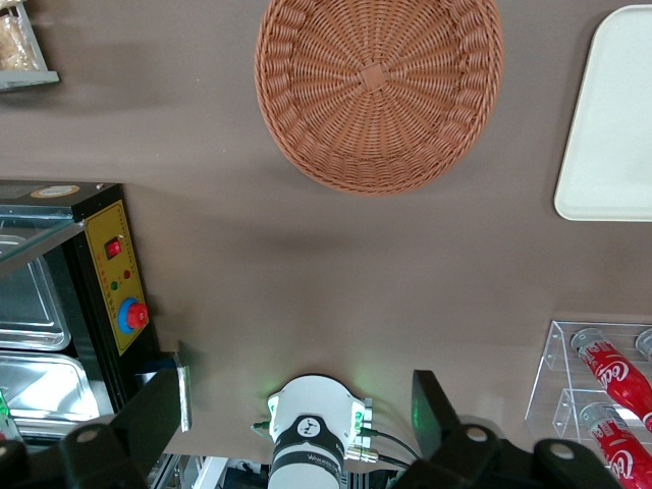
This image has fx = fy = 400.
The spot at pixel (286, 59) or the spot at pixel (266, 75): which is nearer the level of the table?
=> spot at pixel (286, 59)
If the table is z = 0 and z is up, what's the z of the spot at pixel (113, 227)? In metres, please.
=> 0.051
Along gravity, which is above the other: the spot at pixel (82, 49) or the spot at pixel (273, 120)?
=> spot at pixel (273, 120)
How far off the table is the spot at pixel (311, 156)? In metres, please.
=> 0.038
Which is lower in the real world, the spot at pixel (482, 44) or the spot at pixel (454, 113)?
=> spot at pixel (454, 113)
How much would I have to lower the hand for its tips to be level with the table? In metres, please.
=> 0.448
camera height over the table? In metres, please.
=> 0.572
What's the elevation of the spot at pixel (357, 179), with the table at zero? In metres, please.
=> 0.042
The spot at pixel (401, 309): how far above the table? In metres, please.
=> 0.000
